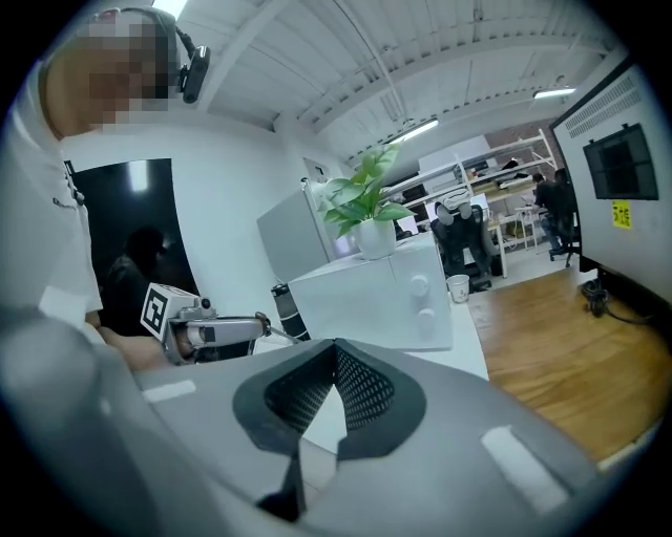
Input: How far is the spot at pixel (321,281) from where the picture was taken?
Output: 17.6 inches
Input: How far is the spot at pixel (328,269) from where the picture was taken?
Output: 19.8 inches
Input: How far is the spot at pixel (237,134) from where the picture was taken?
Output: 44.3 inches
Input: How far is the spot at pixel (392,369) from where the picture was taken?
Output: 2.8 inches
Input: How far is the spot at pixel (246,130) from where the picture was taken?
Output: 47.9 inches
Input: How far is the spot at pixel (431,202) from where the picture was taken?
Output: 91.8 inches
Input: Checking: how far is the spot at pixel (253,183) from my camera right now?
Output: 47.0 inches
